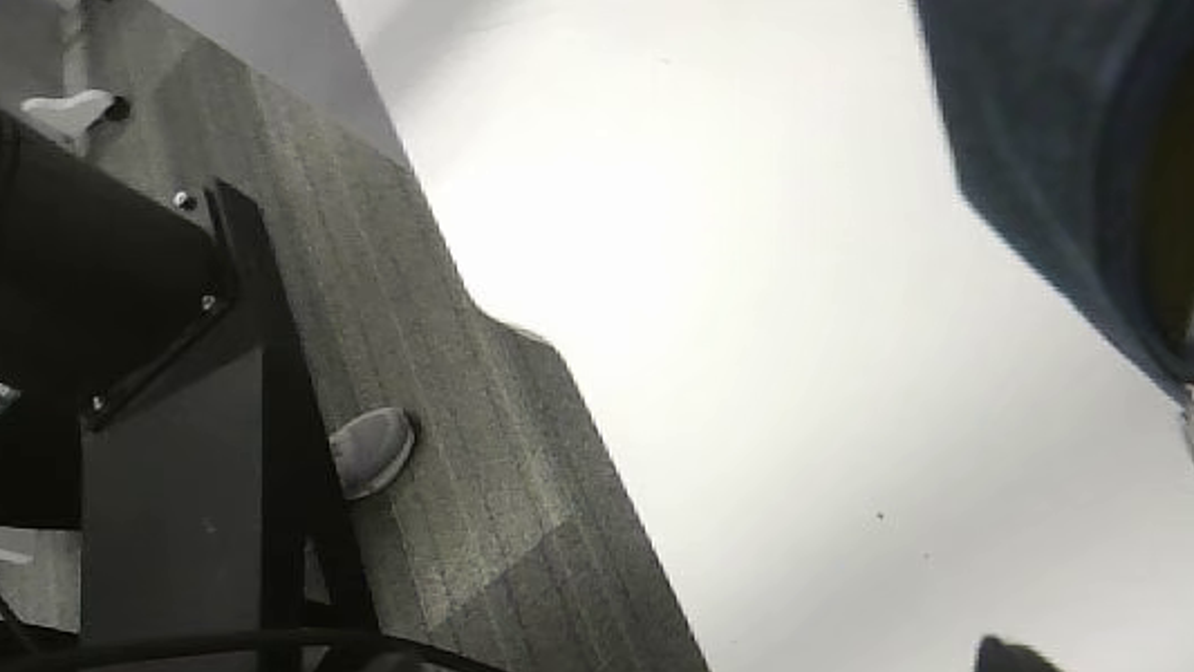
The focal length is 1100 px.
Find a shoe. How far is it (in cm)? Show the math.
Location: (375, 442)
Opposite edges: (360, 417), (388, 486)
Apparent span = sqrt((388 - 360)^2 + (486 - 417)^2) = 74 px
True span ≈ 10.1 cm
Distance from the camera = focal length * true span / apparent span = 1100 * 10.1 / 74 = 150.1 cm
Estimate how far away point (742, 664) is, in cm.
32.9
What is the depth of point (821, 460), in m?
0.337
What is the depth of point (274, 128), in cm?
185.6
